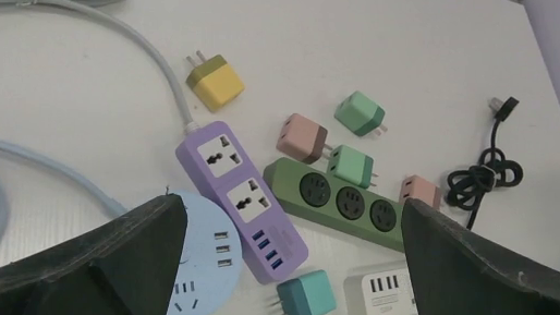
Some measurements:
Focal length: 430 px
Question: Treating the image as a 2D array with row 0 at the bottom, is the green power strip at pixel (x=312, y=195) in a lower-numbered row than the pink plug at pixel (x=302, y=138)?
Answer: yes

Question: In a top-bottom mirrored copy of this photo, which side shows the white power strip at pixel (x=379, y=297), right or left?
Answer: right

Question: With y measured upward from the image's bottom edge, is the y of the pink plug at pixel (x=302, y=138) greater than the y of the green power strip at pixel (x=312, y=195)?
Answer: yes

